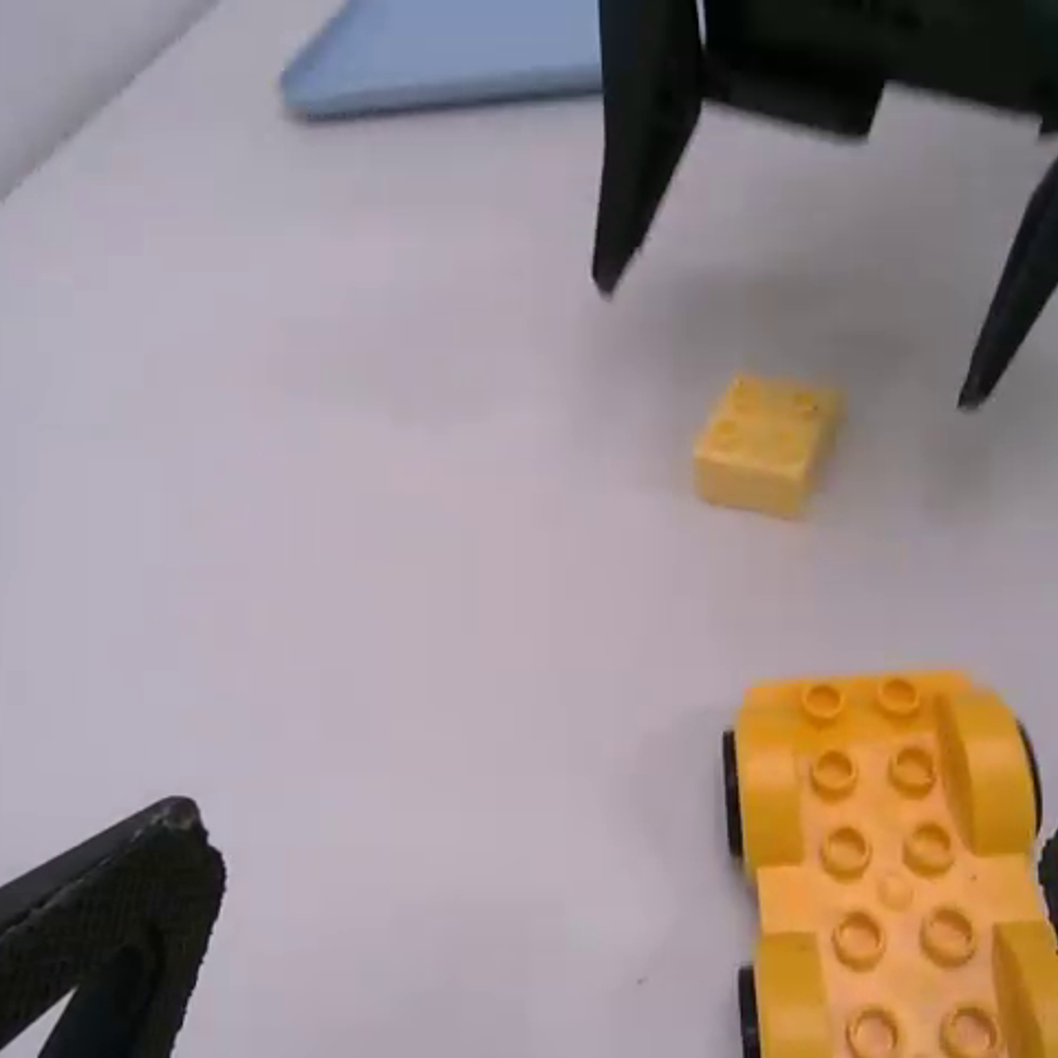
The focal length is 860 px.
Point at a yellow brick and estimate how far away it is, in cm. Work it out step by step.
Location: (765, 441)
Edge pixels: (753, 508), (778, 383)
Apparent span = √((778 - 753)² + (508 - 383)²) = 127 px
Actual span ≈ 3.8 cm
Depth = focal length × actual span / apparent span = 860 × 3.8 / 127 = 25.7 cm
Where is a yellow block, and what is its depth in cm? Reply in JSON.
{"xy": [907, 942], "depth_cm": 15.5}
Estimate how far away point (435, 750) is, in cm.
21.8
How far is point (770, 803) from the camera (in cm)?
16.7
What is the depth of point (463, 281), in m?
0.35
